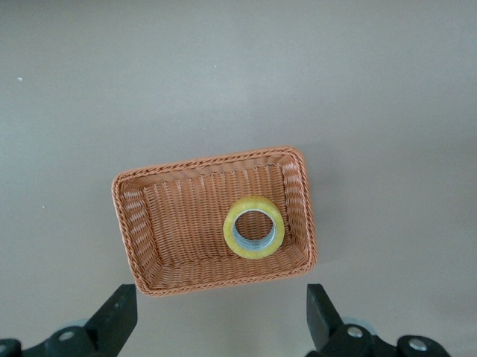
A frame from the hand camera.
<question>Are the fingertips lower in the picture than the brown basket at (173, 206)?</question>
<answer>Yes</answer>
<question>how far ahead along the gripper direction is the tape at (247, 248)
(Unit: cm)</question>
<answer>36.5 centimetres</answer>
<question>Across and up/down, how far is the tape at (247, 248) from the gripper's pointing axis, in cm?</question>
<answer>2.3 centimetres to the right, 9.5 centimetres down</answer>
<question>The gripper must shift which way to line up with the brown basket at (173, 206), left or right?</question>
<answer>Left</answer>
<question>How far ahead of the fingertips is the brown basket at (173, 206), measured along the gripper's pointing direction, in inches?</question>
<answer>16.0 inches</answer>
